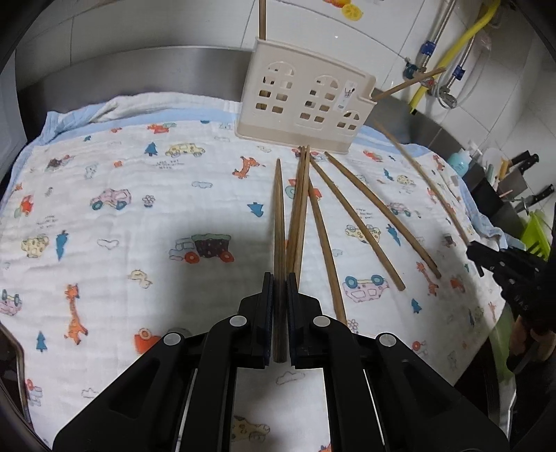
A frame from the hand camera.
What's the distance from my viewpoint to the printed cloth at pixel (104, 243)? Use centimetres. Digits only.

14

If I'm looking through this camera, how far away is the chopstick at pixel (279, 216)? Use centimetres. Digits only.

21

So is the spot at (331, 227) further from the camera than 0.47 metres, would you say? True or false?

false

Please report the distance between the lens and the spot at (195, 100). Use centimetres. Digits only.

29

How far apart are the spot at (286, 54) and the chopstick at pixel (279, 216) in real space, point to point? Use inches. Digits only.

8

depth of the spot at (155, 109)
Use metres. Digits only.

0.26

